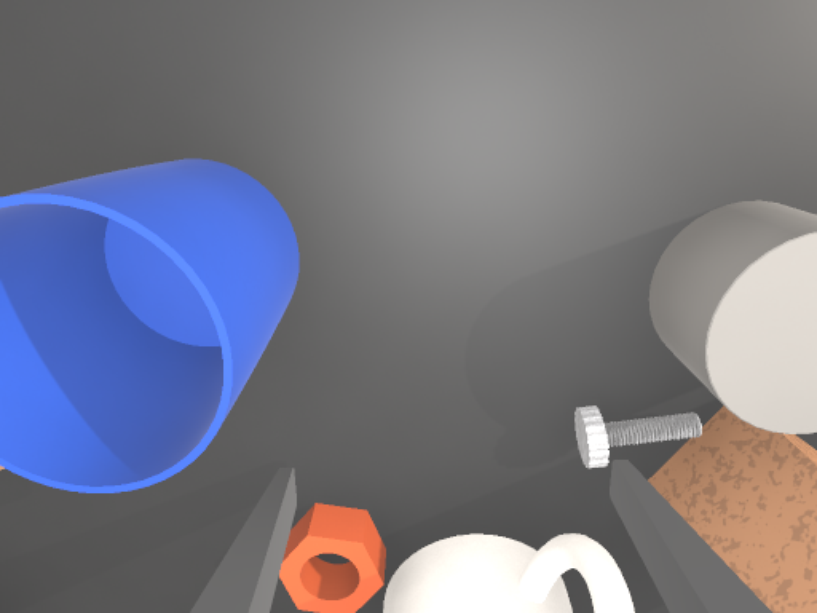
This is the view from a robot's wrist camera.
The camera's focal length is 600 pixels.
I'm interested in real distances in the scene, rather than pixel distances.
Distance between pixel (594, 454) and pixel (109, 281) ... 156mm
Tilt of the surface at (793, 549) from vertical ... 0°
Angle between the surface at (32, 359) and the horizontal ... 89°
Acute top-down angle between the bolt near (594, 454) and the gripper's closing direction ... 7°
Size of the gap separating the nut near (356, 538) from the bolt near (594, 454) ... 77mm
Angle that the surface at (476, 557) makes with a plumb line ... 0°
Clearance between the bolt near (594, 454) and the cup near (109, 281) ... 97mm
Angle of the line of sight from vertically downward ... 19°
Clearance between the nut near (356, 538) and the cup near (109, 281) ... 65mm
